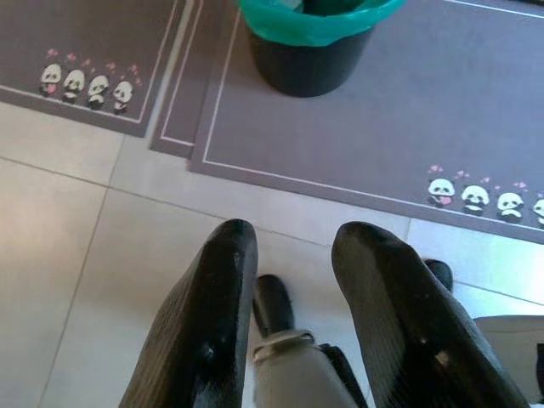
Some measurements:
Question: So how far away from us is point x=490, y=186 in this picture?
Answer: Roughly 65.7 centimeters from the viewpoint.

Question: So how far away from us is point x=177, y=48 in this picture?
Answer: Roughly 69.5 centimeters from the viewpoint.

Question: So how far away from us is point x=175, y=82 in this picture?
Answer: Roughly 68.8 centimeters from the viewpoint.

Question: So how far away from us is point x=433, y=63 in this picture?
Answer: Roughly 68.0 centimeters from the viewpoint.

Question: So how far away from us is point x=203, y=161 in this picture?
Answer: Roughly 67.1 centimeters from the viewpoint.

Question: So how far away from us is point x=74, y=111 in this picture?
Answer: Roughly 69.0 centimeters from the viewpoint.

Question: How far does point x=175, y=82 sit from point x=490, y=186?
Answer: The distance is about 64.5 centimeters.

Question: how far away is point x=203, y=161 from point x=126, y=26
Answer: approx 32.7 centimeters

